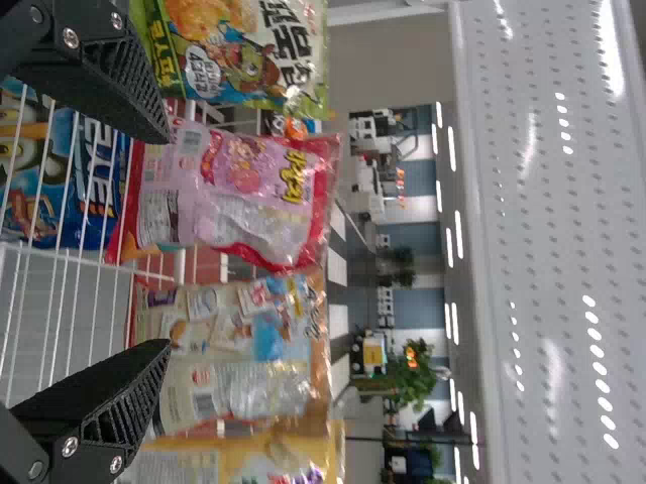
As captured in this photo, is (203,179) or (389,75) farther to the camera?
(389,75)

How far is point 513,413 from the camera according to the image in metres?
0.38

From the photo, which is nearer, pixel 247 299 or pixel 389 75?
pixel 247 299

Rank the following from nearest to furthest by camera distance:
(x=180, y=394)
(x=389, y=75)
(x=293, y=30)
(x=180, y=394), (x=293, y=30), (x=389, y=75)

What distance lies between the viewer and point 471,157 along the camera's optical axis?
0.43m

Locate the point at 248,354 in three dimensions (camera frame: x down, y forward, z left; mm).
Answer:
(105, 362, 72)

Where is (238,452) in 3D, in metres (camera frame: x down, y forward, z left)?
(0.199, 0.369, 0.083)

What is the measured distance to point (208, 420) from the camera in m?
0.36

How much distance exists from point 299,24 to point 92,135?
264 millimetres

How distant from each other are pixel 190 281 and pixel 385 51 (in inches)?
70.40

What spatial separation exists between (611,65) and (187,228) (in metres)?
0.48

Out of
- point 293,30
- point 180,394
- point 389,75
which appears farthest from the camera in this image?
point 389,75

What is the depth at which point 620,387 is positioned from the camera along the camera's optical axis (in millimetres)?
364

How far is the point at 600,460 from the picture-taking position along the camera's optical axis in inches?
13.98

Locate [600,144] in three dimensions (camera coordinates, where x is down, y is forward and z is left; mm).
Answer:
(-100, 412, -285)

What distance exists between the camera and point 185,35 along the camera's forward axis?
0.41 metres

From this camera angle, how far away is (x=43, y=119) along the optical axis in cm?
41.1

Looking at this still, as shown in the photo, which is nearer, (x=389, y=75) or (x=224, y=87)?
(x=224, y=87)

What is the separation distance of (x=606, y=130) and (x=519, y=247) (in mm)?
157

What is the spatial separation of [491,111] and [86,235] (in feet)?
1.51

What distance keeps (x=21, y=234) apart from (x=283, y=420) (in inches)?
12.96

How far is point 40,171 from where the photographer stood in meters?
0.40

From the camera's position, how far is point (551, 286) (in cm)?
39.3
